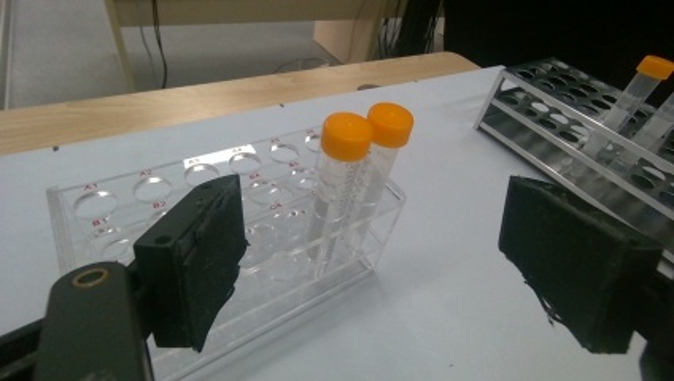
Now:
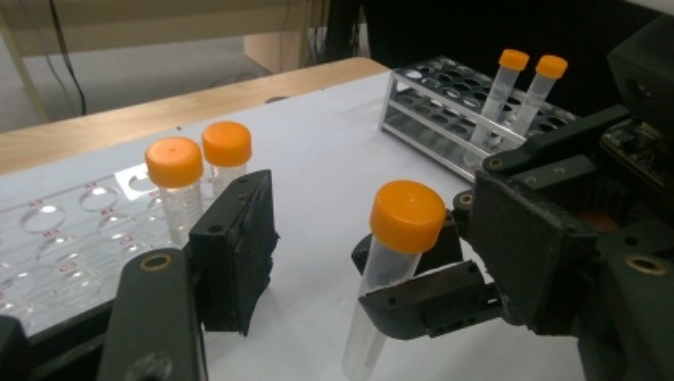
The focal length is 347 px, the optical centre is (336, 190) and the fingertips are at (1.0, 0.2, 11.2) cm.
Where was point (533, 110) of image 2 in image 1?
[665, 124]
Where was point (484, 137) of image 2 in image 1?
[599, 147]
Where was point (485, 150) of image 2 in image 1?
[598, 161]
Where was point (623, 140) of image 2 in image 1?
out of view
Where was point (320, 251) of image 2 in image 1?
[423, 240]
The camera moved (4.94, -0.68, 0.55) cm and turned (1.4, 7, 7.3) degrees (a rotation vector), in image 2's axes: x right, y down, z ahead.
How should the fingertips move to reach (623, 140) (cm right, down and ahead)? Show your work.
Same point in image 1: out of view, so can't triangulate
Depth by eye: about 11.8 cm
Right of the camera = (x - centre x) * depth / focal length = (623 - 336) * 11.8 / 347 = 9.8 cm
Down from the camera = (y - centre y) * depth / focal length = (140 - 190) * 11.8 / 347 = -1.7 cm
Offset = (right, down, depth) - fingertips = (9.8, -1.7, 11.8) - (1.0, 0.2, 11.2) = (8.8, -1.9, 0.6) cm
Between the fingers? no
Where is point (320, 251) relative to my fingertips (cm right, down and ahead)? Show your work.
Same point in image 1: (423, 240)
Lens distortion: small
Without the rotation = (423, 240) rotated by (-1.4, -7, -7.3) degrees = (385, 239)
Shift in x = 385 - 320 = 65 px
Pixels from centre = 385 - 336 = 49 px
Depth = (focal length * move right - pixels from centre * move ahead) / shift = (347 * 4.94 - 49 * 0.55) / 65 = (1714.18 - 26.95) / 65 = 1687.23 / 65 = 26.0 cm
Right of the camera = (x - centre x) * depth / focal length = (320 - 336) * 26.0 / 347 = -1.2 cm
Down from the camera = (y - centre y) * depth / focal length = (251 - 190) * 26.0 / 347 = 4.6 cm
Offset = (right, down, depth) - fingertips = (-1.2, 4.6, 26.0) - (1.0, 0.2, 11.2) = (-2.2, 4.4, 14.8) cm
Between the fingers? no
